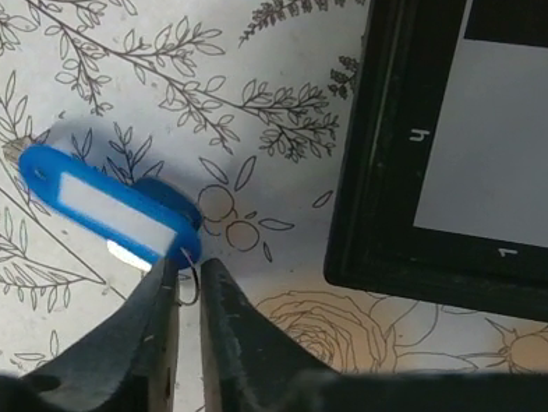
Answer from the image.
1. How far off is point (74,387) from whoever took this picture? Round it.
approximately 7 cm
2. What's the depth to point (105,252)? Round it.
approximately 15 cm
3. So how far away from us is point (483,39) in this picture? Round it.
approximately 11 cm
4. For this photo, is point (214,293) or point (49,115) closer to the camera?
point (214,293)
5. Distance of point (275,221) from the lens? Round it.
approximately 15 cm
6. Could you estimate how far point (181,11) is from the camera? Round it.
approximately 13 cm
